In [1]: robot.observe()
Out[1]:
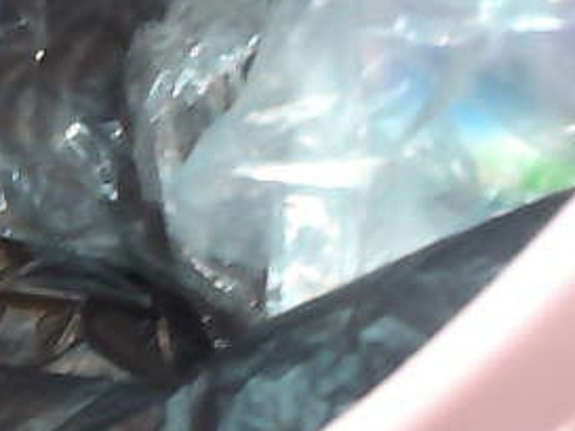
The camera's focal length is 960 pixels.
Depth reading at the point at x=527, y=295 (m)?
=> Approximately 0.080 m
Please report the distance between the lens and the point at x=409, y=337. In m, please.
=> Approximately 0.117 m
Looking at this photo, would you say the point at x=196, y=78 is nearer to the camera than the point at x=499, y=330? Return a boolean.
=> False
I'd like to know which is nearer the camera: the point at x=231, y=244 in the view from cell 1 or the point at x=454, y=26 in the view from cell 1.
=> The point at x=454, y=26 in the view from cell 1
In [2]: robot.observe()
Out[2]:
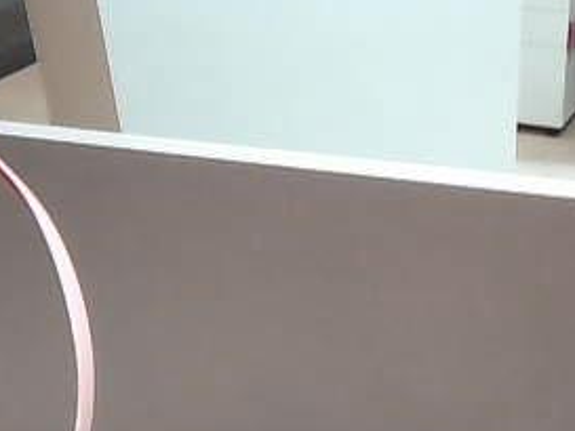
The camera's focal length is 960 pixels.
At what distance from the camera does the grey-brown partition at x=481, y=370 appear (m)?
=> Approximately 0.596 m
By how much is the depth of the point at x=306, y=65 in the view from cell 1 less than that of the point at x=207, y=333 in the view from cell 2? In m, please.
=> 0.513 m
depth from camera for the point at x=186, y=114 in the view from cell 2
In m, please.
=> Approximately 2.141 m
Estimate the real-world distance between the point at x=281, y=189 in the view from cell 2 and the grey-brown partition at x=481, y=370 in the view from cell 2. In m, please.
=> Approximately 0.170 m
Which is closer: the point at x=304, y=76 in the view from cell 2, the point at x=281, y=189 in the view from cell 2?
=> The point at x=281, y=189 in the view from cell 2
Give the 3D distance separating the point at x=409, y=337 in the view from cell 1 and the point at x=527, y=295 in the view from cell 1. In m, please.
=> Approximately 0.038 m
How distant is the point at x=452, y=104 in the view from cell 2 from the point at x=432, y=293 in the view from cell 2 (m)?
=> Approximately 1.843 m
